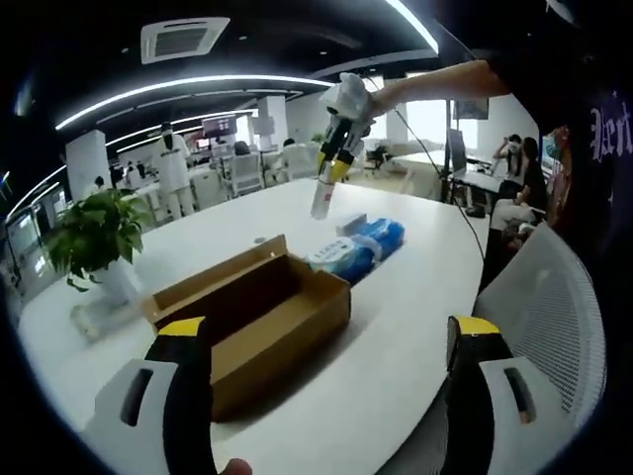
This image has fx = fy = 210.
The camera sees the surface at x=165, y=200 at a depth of 2.30 m.
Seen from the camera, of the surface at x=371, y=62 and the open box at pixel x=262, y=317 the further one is the surface at x=371, y=62.
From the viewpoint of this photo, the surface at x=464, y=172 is 0.97 m away.
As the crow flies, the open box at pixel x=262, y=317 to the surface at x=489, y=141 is 5.23 m.
